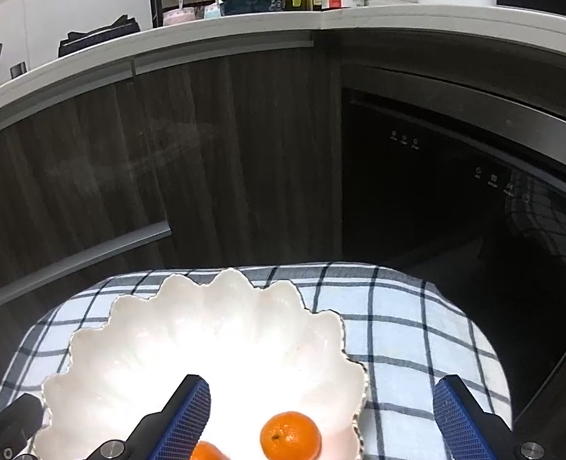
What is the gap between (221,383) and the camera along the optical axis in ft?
0.995

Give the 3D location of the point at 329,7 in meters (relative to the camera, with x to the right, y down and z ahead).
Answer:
(0.089, -0.525, 0.682)

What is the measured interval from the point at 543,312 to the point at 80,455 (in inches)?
22.02

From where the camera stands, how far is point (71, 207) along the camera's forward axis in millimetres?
598

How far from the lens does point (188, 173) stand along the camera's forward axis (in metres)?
0.679

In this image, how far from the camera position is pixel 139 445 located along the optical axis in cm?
7.0

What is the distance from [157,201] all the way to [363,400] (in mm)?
589

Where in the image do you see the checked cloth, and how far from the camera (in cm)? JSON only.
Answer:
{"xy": [429, 355], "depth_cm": 29.9}

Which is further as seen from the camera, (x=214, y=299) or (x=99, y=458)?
(x=214, y=299)

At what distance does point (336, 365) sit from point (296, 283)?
0.165 metres

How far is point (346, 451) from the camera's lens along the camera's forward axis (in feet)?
0.617

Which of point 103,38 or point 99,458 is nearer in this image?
point 99,458

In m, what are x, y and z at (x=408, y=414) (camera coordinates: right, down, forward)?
(0.106, 0.156, 0.252)

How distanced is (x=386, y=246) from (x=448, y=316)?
0.378 m

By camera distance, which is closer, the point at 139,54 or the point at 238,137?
the point at 139,54

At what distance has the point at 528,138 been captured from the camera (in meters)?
0.329

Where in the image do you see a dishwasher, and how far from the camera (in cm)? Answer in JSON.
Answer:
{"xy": [485, 198], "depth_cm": 42.4}

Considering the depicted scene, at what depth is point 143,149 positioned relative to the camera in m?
0.617

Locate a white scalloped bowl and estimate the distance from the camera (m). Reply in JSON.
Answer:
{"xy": [203, 344], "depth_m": 0.335}

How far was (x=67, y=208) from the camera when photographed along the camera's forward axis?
595 mm
